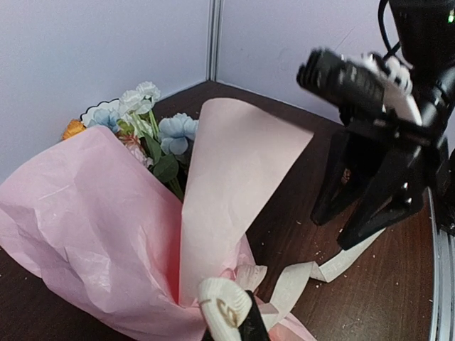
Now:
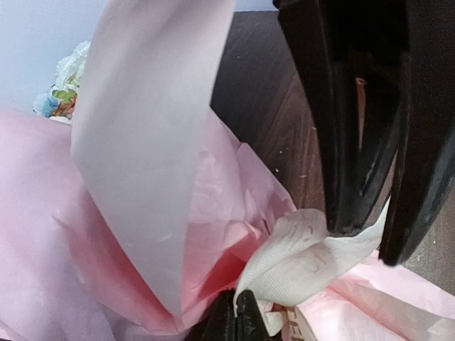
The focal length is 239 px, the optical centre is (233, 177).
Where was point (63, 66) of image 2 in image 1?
[129, 97]
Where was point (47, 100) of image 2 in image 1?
[107, 118]
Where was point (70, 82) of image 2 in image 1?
[130, 114]
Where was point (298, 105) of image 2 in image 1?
[293, 199]
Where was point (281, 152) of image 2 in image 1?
[270, 230]
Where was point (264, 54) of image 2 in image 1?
hidden
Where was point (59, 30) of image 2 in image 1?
[126, 56]
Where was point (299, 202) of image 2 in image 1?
[272, 267]
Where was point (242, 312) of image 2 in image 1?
on the gripper
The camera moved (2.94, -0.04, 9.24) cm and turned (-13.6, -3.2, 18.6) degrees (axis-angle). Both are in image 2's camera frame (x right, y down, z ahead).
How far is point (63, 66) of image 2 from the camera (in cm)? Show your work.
Match in image 1: (129, 97)
Lens distortion: too large to triangulate
Estimated depth ≈ 26.6 cm
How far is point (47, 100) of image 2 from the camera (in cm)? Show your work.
Match in image 1: (107, 118)
Lens distortion: too large to triangulate
Estimated depth ≈ 24.6 cm
